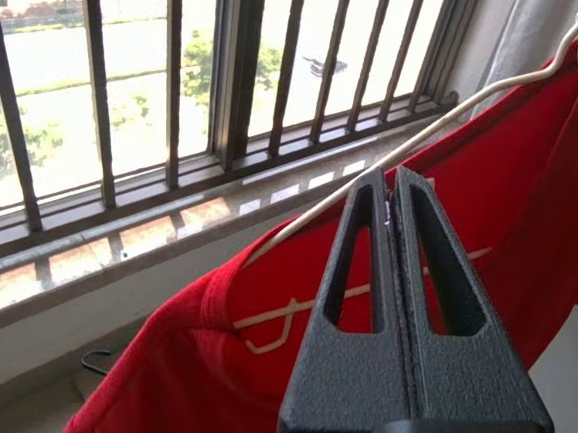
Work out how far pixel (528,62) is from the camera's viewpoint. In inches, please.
34.7 in
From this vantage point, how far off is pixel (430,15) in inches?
52.1 in
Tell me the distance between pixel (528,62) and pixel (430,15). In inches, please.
20.4 in
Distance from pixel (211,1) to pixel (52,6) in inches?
11.3 in
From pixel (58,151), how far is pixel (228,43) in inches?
14.2 in
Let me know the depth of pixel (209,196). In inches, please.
43.7 in
